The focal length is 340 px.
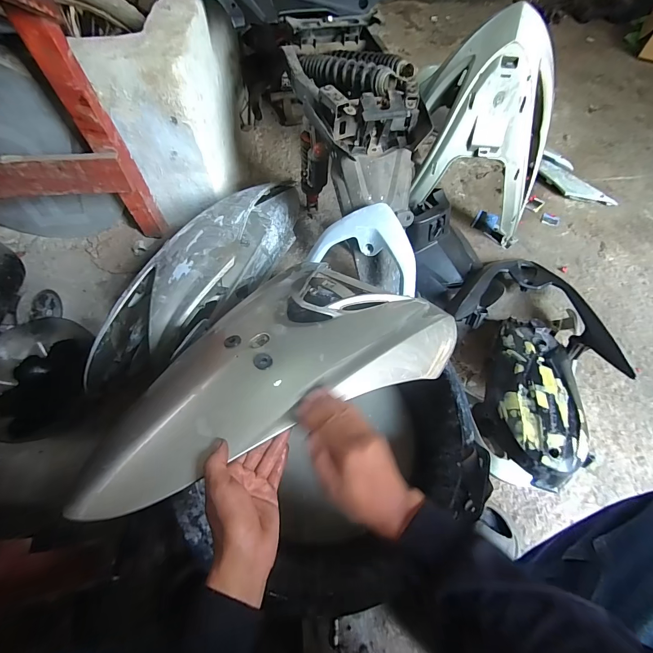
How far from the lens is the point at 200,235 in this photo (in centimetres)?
73.8

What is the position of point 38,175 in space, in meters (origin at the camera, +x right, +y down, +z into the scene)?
(-0.630, -0.333, 0.717)

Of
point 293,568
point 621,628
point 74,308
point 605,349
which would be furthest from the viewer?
point 74,308

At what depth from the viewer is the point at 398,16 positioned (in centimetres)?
158.0

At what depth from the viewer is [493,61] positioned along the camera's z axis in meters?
0.677

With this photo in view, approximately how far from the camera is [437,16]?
61.75 inches

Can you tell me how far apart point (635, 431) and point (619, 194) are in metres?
0.749

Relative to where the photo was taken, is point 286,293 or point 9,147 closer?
point 286,293

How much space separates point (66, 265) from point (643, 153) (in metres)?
1.865

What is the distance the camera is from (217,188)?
2.867 feet

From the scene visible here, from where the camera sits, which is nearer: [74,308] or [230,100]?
[74,308]

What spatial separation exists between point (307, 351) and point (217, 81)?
2.654 ft

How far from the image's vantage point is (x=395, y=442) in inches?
26.50

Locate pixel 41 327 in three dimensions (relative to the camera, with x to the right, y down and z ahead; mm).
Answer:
(-647, -3, 767)

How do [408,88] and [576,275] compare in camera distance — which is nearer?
[408,88]

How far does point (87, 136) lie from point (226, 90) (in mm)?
452

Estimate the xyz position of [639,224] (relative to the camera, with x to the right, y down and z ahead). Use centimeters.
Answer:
(93.5, -31.0, 102.6)

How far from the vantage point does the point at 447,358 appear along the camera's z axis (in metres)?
0.589

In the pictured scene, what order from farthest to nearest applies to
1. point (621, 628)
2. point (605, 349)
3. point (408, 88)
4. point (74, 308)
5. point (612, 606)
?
1. point (74, 308)
2. point (605, 349)
3. point (408, 88)
4. point (612, 606)
5. point (621, 628)

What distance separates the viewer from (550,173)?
42.78 inches

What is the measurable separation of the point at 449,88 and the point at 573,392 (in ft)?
2.263

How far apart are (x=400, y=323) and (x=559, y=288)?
575mm

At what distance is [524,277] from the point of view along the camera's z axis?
914mm
